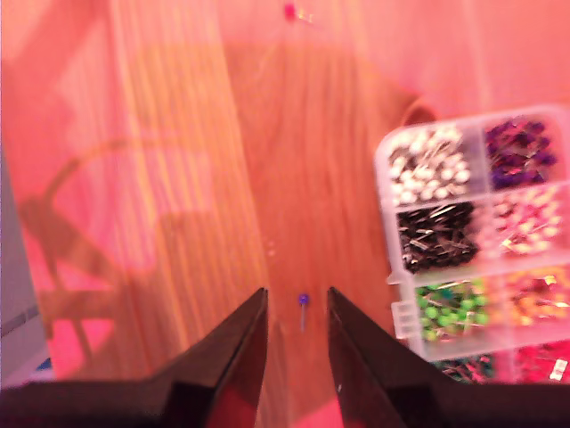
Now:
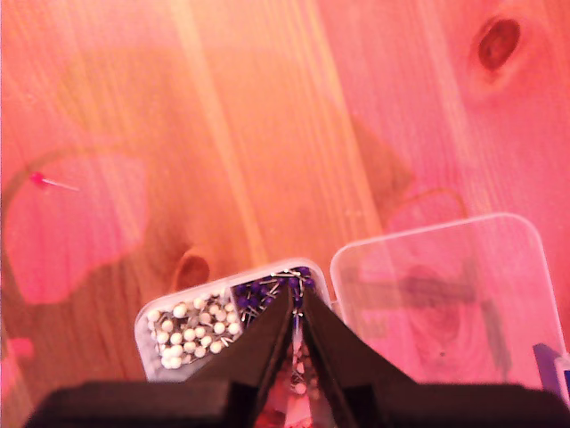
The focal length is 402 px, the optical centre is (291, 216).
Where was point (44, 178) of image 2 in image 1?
[293, 11]
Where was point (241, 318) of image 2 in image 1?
[470, 168]
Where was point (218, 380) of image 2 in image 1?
on the gripper
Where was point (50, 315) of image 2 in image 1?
[284, 145]
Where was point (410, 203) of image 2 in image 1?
out of view
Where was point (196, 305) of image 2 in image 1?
[430, 145]
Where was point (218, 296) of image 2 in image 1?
[449, 142]
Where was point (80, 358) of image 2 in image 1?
[306, 190]
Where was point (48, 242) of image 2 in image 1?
[290, 76]
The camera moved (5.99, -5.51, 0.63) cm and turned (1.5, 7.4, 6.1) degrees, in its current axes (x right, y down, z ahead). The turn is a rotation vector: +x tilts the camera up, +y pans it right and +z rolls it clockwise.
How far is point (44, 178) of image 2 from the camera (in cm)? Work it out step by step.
Match in image 1: (293, 11)
Lens distortion: small
Corrected for the turn = (293, 11) rotated by (-1.5, -7.4, -6.1) degrees = (220, 26)
Parallax in x = 220 - 44 = 176 px
Pixels from centre = 220 - 291 = -71 px
Depth = (focal length × move right - pixels from centre × move ahead) / parallax = (402 × 5.99 - (-71) × 0.63) / 176 = (2407.98 - (-44.73)) / 176 = 2452.71 / 176 = 13.9 cm
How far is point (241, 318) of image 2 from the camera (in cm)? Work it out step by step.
Match in image 1: (470, 168)
Lens distortion: small
Corrected for the turn = (470, 168) rotated by (-1.5, -7.4, -6.1) degrees = (405, 165)
Parallax in x = 405 - 241 = 164 px
Pixels from centre = 405 - 291 = 114 px
Depth = (focal length × move right - pixels from centre × move ahead) / parallax = (402 × 5.99 - 114 × 0.63) / 164 = (2407.98 - 71.82) / 164 = 2336.16 / 164 = 14.2 cm
